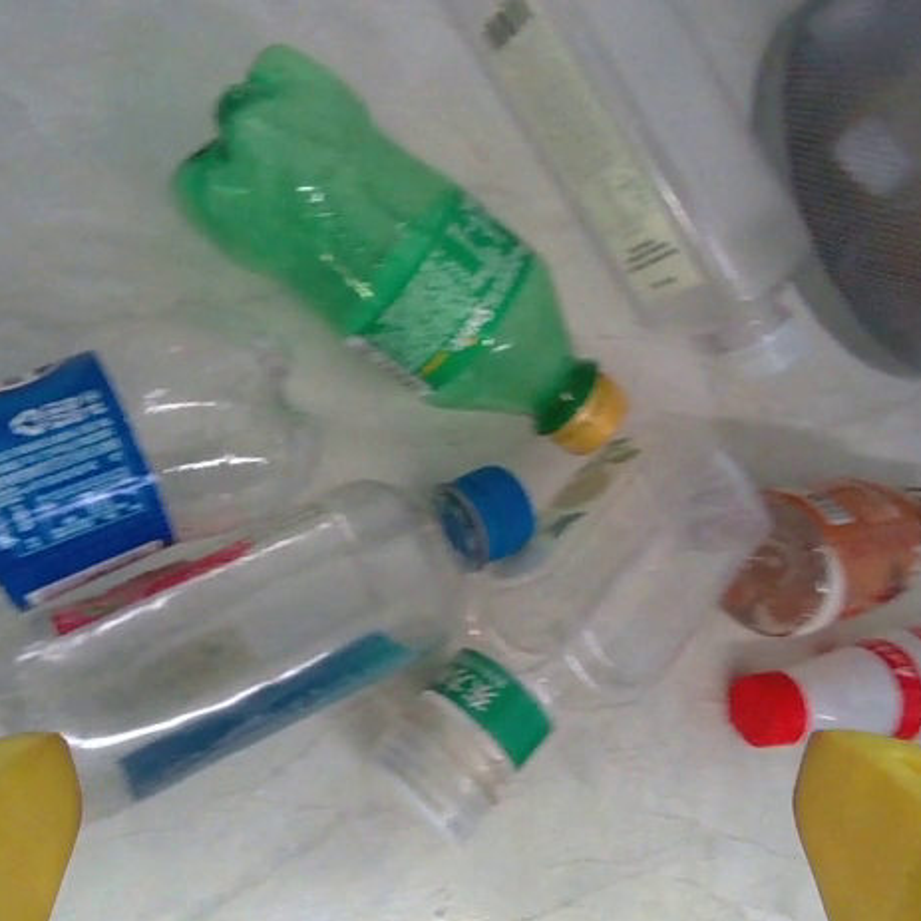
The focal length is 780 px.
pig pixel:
No pig in view.
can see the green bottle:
Yep.
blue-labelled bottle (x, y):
(44, 478)
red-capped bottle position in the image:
(908, 687)
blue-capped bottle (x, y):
(253, 649)
